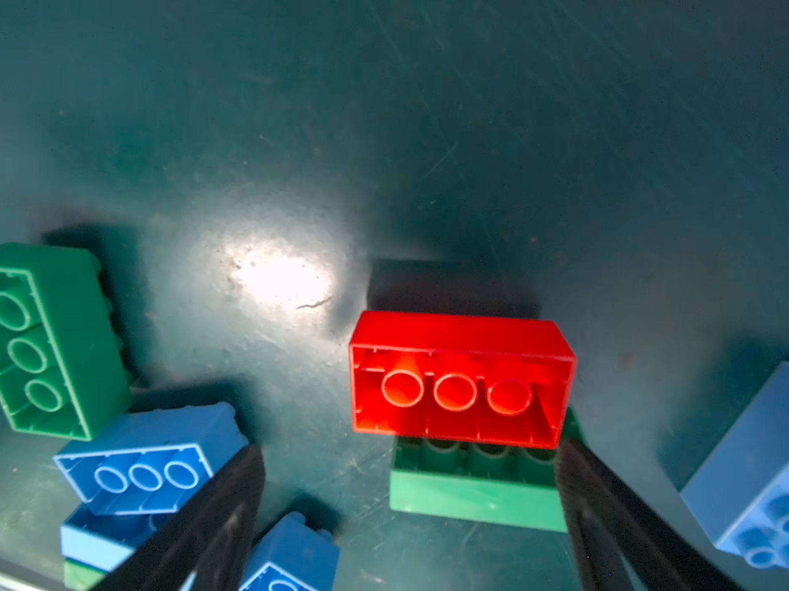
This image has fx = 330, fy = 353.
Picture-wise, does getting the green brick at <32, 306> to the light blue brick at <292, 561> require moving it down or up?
down
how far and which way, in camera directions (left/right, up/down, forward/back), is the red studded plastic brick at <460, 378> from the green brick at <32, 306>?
right by 136 mm, down by 19 mm, back by 8 mm
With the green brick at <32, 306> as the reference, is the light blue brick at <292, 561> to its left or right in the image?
right
